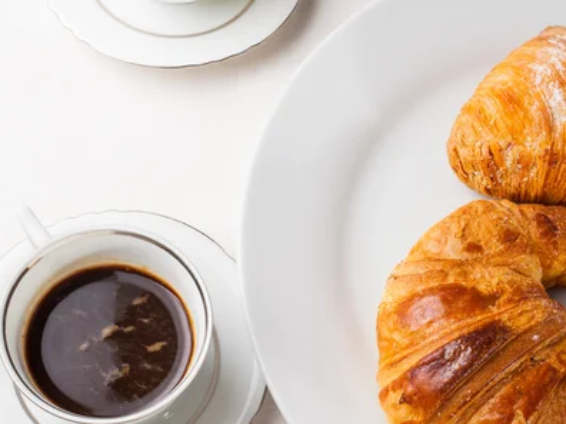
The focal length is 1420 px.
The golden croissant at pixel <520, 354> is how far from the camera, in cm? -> Roughly 59.0 cm.
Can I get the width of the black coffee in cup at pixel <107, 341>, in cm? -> roughly 7.0 cm
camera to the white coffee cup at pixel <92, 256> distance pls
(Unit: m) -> Approximately 0.591 m.
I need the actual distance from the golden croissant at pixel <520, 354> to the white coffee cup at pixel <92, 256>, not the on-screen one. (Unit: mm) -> Just about 183 mm.
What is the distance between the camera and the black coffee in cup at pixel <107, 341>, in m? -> 0.584 m or so.
